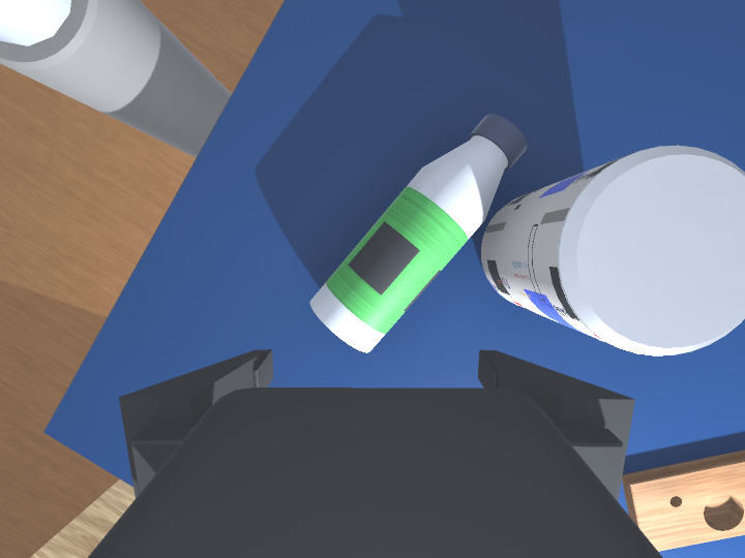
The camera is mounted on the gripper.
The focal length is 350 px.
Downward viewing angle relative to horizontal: 85 degrees
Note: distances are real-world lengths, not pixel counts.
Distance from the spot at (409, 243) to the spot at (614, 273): 3.6 inches
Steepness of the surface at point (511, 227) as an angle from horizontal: 90 degrees
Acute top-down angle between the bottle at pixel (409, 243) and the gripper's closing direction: 50 degrees
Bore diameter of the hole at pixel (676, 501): 0.3 inches
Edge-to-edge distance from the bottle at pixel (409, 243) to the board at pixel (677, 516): 7.5 inches
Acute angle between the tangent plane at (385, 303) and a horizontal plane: 24 degrees
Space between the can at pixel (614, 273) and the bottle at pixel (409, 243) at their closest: 0.3 inches
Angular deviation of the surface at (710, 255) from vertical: 90 degrees
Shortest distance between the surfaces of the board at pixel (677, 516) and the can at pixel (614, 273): 5.0 inches
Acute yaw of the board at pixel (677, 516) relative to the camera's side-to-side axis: 14 degrees
